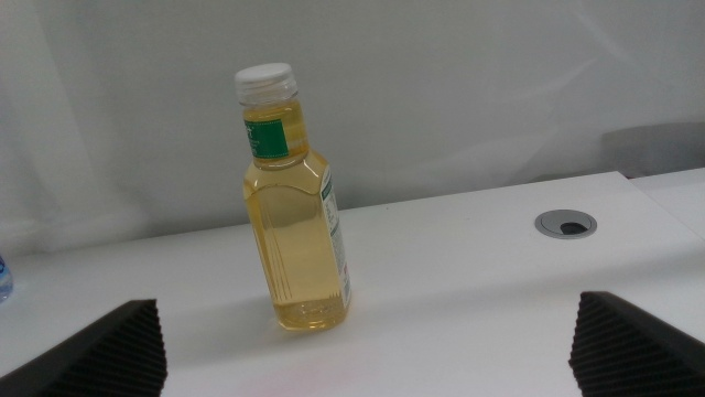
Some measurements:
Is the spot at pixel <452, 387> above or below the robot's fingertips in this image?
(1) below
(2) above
(1)

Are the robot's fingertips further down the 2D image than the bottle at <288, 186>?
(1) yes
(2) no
(1)

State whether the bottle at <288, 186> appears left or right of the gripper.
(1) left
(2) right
(1)

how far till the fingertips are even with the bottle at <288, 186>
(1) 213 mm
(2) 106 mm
(1)

